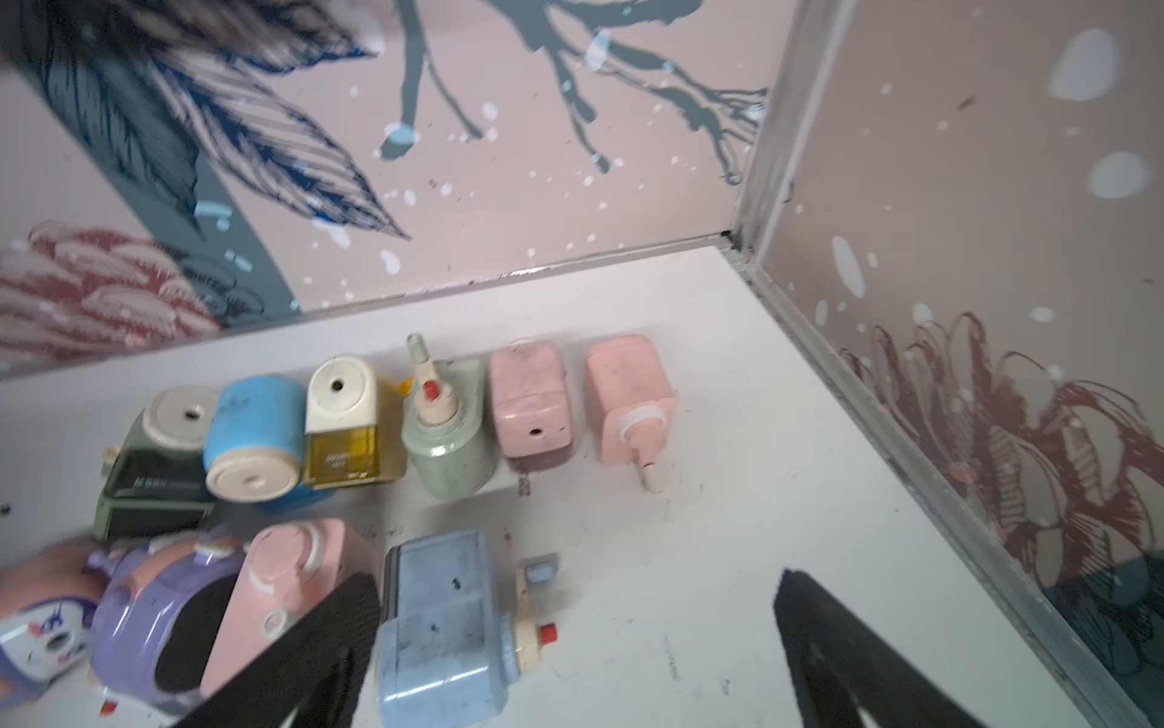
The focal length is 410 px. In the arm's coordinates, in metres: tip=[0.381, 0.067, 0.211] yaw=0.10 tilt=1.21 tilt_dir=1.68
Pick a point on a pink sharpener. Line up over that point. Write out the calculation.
Pink sharpener: pixel (632, 400)
Where the gripper would land: (584, 699)
Error right in the picture ~ 0.034 m
Error up in the picture ~ 0.144 m
Picture right, in the arm's axes = (cos(yaw), sin(yaw)) = (cos(0.10), sin(0.10)) = (0.995, 0.100)
Picture up, in the arm's axes = (-sin(yaw), cos(yaw)) = (-0.100, 0.995)
Move = error right * picture right + error up * picture up = 0.034 * (0.995, 0.100) + 0.144 * (-0.100, 0.995) = (0.019, 0.147) m
Target = tip + move = (0.381, 0.067) + (0.019, 0.147) = (0.400, 0.214) m
Length of the move = sqrt(0.019**2 + 0.147**2) = 0.148 m
Lined up before moving (within 0.02 m)? 0.148 >= 0.02, so no
